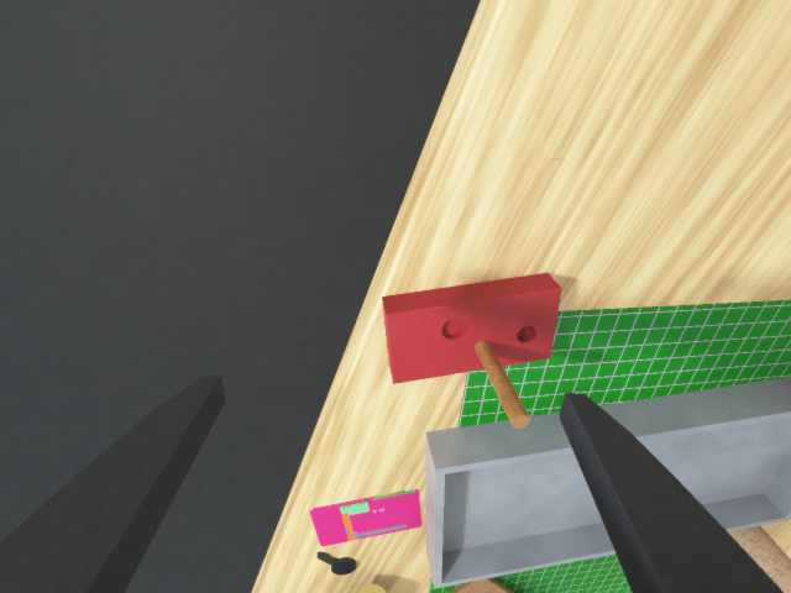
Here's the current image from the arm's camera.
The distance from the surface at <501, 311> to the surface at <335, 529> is 0.239 metres.
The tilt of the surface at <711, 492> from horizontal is 0 degrees.
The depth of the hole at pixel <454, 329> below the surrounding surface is 0.004 metres.
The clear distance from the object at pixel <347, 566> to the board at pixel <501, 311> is 0.207 metres.
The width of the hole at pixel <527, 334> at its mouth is 0.012 metres.
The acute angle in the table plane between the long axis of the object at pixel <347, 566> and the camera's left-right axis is 44 degrees.
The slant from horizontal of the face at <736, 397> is 90 degrees.
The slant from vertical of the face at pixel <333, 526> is 90 degrees.
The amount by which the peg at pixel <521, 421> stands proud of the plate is 0.057 metres.
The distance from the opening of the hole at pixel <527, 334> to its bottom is 0.007 metres.
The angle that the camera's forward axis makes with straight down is 33 degrees.
